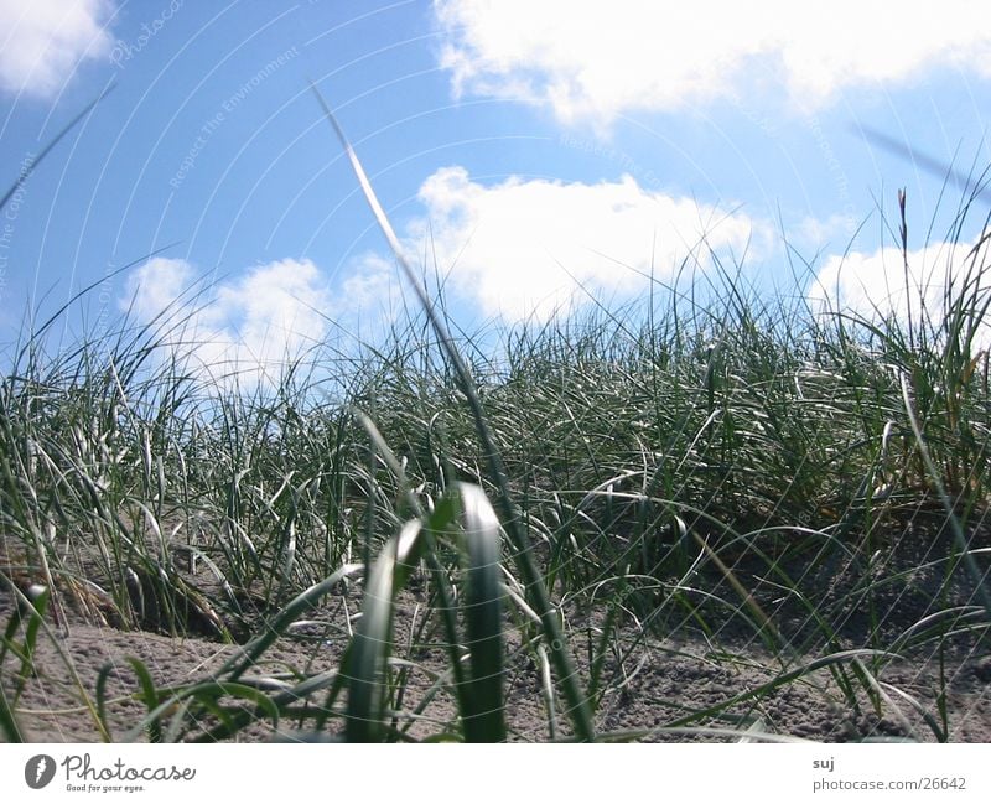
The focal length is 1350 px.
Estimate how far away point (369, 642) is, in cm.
31.7
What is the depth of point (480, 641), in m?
0.31
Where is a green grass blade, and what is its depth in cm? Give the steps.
Position in the image: (482, 620)
Endpoints: (480, 488), (487, 741)
Size in the image = √((487 − 480)² + (741 − 488)²) = 253 px
Real size ≈ 6.0 cm
Depth = focal length × real size / size in the image = 1350 × 6.0 / 253 = 32.0 cm
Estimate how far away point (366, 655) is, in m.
0.32
